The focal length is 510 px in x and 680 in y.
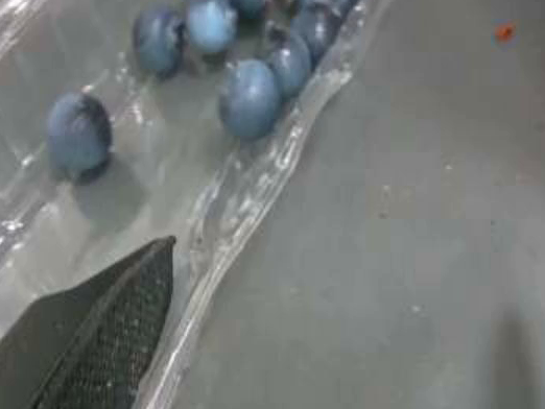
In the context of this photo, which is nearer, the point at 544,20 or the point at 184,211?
the point at 184,211

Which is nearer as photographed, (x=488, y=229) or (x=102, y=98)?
(x=488, y=229)

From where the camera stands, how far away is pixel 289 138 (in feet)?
0.581

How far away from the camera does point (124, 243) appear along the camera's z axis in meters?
0.161

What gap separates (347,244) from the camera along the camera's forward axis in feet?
0.504

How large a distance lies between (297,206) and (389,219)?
30mm

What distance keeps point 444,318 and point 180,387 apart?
74 millimetres

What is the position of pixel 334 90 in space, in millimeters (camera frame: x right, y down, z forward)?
(24, -32, 188)

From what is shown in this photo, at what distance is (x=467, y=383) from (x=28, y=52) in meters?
0.184

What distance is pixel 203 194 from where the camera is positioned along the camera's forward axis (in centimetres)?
16.8

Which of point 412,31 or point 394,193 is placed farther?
point 412,31

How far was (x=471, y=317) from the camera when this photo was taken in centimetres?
13.7

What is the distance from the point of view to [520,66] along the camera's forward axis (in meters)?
0.187

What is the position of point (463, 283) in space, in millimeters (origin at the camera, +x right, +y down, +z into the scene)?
(57, 18, 143)

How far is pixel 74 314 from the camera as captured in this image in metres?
0.092

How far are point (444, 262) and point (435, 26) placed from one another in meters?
0.089

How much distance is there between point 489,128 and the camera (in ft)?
0.565
